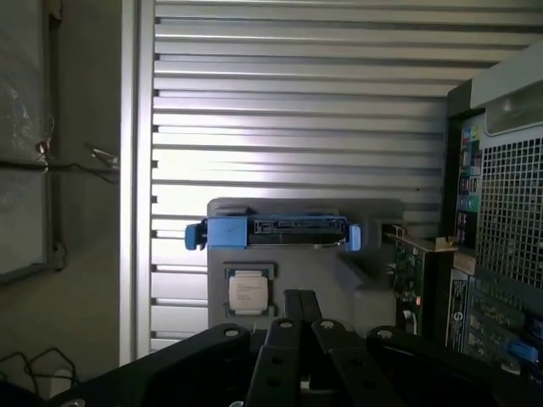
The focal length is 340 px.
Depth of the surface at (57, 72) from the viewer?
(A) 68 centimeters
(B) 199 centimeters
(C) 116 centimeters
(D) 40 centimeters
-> (C) 116 centimeters
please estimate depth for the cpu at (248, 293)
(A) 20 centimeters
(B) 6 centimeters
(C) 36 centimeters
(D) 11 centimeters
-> (C) 36 centimeters
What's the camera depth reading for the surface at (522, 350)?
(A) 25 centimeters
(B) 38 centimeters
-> (A) 25 centimeters
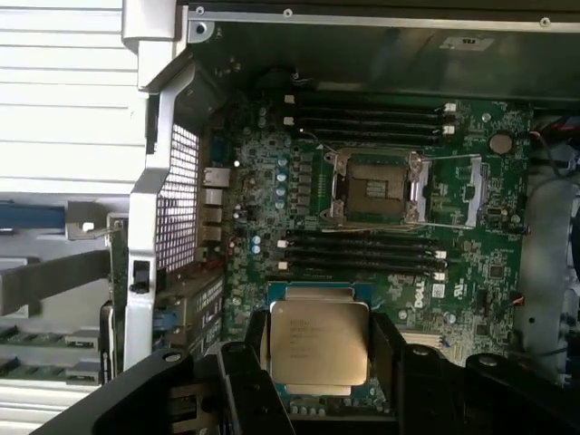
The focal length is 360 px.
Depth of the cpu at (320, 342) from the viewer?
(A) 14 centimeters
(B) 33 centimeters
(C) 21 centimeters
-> (A) 14 centimeters
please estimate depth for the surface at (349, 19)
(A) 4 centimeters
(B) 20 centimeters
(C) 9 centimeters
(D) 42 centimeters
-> (B) 20 centimeters
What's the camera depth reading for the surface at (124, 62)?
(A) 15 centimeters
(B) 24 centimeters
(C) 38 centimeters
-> (C) 38 centimeters
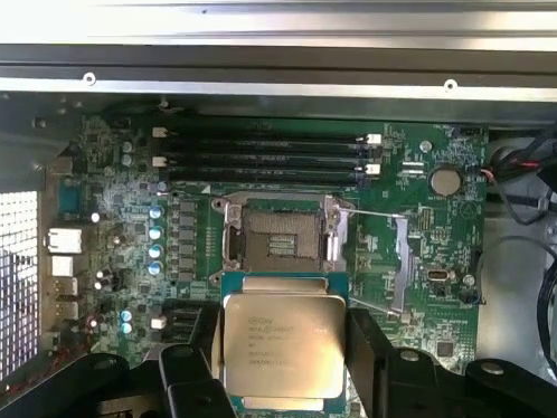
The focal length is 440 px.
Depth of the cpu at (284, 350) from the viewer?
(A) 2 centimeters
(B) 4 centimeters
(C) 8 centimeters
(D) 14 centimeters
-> (D) 14 centimeters
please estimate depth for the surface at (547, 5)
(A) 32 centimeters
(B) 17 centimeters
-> (B) 17 centimeters
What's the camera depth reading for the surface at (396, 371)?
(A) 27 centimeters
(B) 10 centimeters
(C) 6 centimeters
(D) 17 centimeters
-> (B) 10 centimeters
